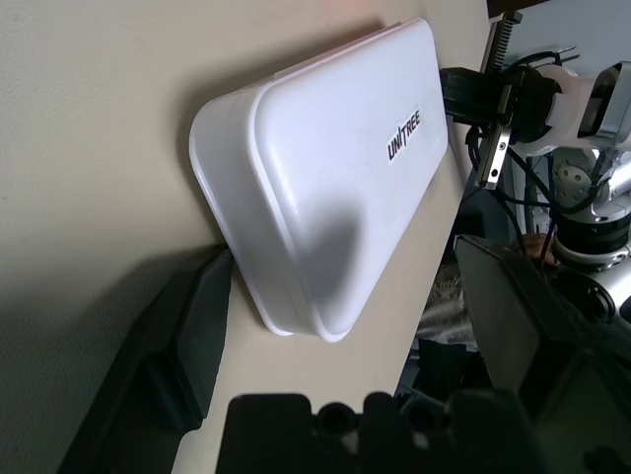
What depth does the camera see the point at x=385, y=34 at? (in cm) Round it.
17
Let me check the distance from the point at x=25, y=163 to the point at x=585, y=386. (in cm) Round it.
12
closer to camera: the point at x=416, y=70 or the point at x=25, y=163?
point at x=25, y=163
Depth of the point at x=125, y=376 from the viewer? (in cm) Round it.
7
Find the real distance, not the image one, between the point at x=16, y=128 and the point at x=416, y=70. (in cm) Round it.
17
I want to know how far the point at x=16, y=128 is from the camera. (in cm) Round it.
8
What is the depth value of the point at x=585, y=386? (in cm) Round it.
7
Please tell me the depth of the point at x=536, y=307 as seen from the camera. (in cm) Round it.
8
